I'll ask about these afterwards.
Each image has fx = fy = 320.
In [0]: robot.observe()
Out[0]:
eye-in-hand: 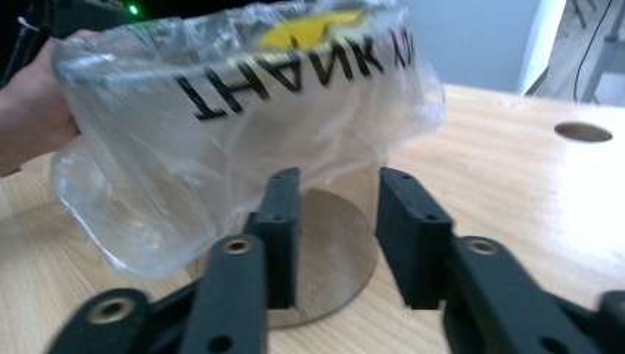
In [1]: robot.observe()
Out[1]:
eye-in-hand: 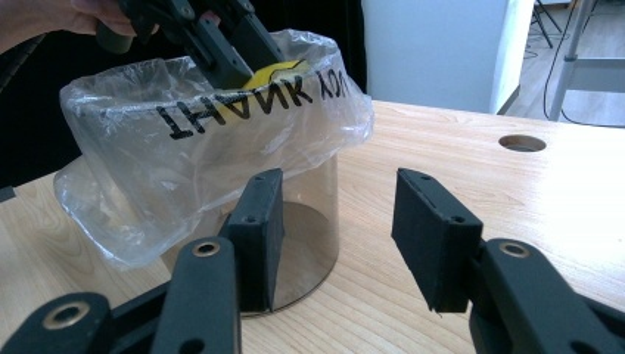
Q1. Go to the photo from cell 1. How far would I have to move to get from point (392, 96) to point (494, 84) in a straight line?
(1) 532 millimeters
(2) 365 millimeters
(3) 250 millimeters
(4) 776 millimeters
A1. 1

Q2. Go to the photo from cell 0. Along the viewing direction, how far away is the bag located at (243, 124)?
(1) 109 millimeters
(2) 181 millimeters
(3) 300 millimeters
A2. 1

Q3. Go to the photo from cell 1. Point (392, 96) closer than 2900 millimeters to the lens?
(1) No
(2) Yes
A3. 2

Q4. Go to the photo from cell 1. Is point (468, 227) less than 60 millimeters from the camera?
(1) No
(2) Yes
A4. 1

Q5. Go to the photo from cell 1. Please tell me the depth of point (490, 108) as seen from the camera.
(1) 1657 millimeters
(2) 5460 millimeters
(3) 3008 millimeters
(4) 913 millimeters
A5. 1

